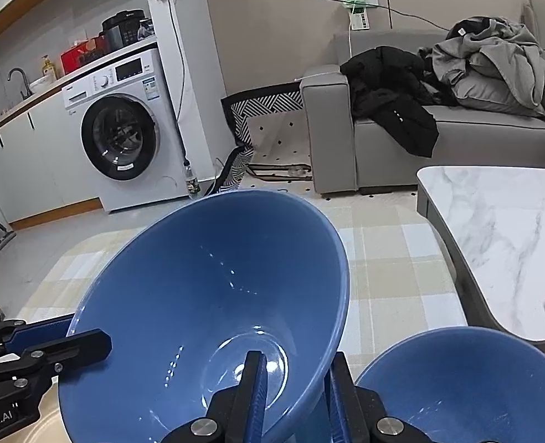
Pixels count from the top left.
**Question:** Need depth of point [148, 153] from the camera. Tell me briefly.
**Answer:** Point [148, 153] sits 1.73 m from the camera.

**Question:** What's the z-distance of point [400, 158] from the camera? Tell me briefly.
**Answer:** The z-distance from the camera to point [400, 158] is 1.41 m.

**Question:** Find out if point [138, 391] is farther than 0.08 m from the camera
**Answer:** Yes.

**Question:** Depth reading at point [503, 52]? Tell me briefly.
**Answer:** The camera is separated from point [503, 52] by 1.20 m.

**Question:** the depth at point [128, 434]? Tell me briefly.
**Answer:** From where the picture was taken, point [128, 434] is about 0.15 m away.

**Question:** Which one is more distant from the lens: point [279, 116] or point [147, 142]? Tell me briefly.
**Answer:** Measured from the camera, the farther of point [279, 116] and point [147, 142] is point [279, 116].

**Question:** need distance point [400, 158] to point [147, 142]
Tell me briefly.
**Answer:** The segment joining point [400, 158] and point [147, 142] has a length of 1.26 m.

